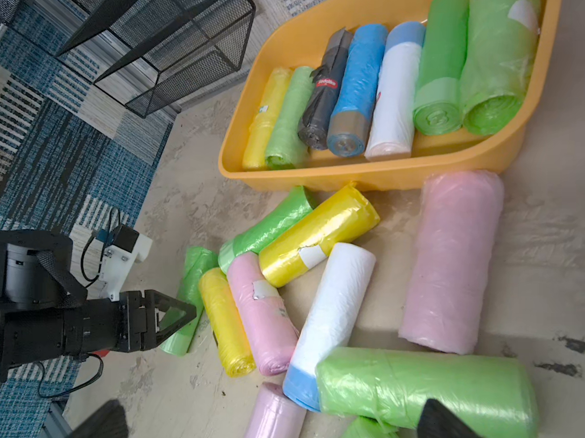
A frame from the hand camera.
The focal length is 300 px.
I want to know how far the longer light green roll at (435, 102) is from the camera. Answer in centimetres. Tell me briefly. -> The camera is 27.6 centimetres from the longer light green roll at (435, 102).
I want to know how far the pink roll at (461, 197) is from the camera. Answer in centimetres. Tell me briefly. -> The camera is 23.4 centimetres from the pink roll at (461, 197).
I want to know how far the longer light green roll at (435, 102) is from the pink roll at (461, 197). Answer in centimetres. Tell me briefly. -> My estimate is 9.7 centimetres.
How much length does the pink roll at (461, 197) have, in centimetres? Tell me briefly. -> About 13.0 centimetres, I think.
